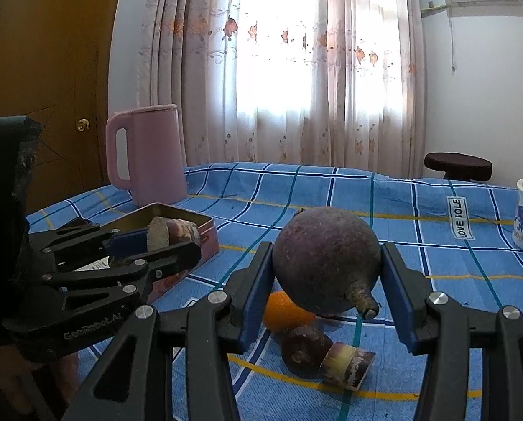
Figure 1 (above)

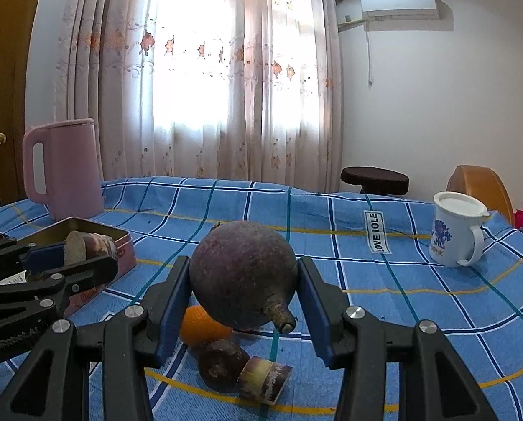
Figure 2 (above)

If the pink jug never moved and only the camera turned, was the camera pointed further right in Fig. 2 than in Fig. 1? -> Yes.
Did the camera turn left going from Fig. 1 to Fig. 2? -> No.
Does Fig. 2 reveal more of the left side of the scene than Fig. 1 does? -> No.
